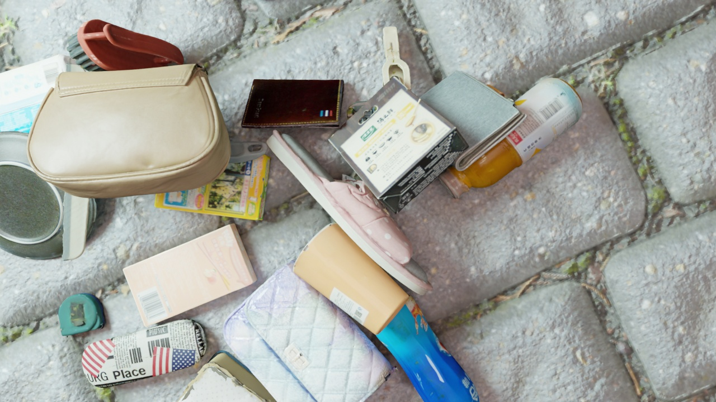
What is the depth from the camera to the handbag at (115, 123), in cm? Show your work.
Edges: (26, 146), (227, 133)
Actual span across the view: about 22.8 cm
Span in pixels = sqrt((227 - 26)^2 + (146 - 133)^2) = 201 px
Focal length: about 510 px
Depth = focal length * actual span / span in pixels = 510 * 22.8 / 201 = 57.9 cm
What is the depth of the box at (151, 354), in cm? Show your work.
Edges: (83, 370), (205, 337)
Actual span across the view: about 16.7 cm
Span in pixels = sqrt((205 - 83)^2 + (370 - 337)^2) = 126 px
Depth = focal length * actual span / span in pixels = 510 * 16.7 / 126 = 67.6 cm
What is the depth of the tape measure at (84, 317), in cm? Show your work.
Edges: (58, 317), (103, 309)
Actual span across the view: about 6.1 cm
Span in pixels = sqrt((103 - 58)^2 + (317 - 309)^2) = 46 px
Depth = focal length * actual span / span in pixels = 510 * 6.1 / 46 = 67.6 cm
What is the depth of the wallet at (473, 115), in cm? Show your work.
Edges: (455, 168), (524, 113)
Actual span across the view: about 10.7 cm
Span in pixels = sqrt((524 - 455)^2 + (168 - 113)^2) = 88 px
Depth = focal length * actual span / span in pixels = 510 * 10.7 / 88 = 62.0 cm
